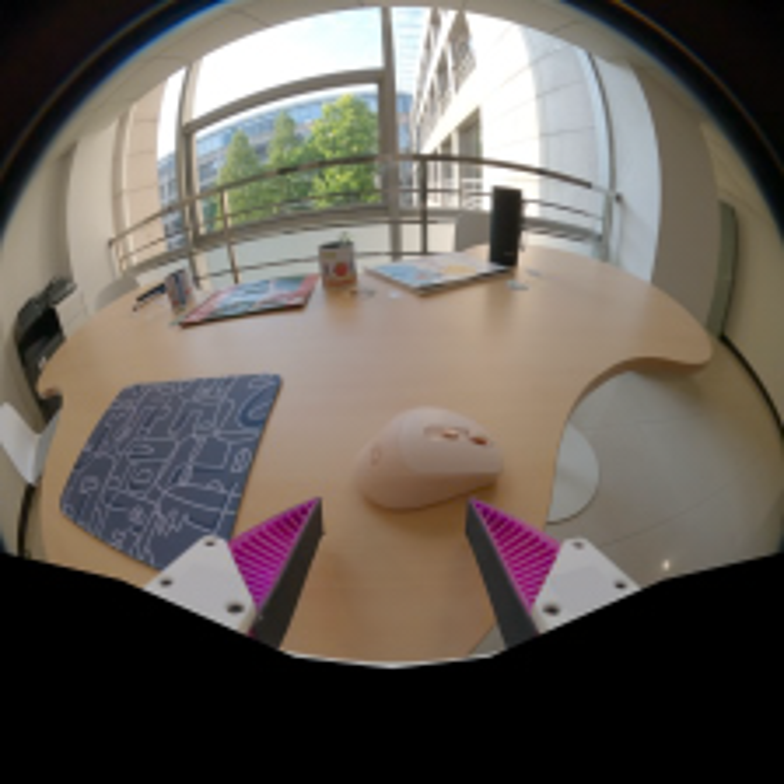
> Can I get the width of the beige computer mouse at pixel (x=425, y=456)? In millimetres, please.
64
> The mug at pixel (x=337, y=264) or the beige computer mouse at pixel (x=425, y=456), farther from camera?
mug
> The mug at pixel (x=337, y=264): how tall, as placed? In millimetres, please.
82
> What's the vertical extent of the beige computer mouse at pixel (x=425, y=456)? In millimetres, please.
48
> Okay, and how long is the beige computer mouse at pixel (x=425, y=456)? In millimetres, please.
102
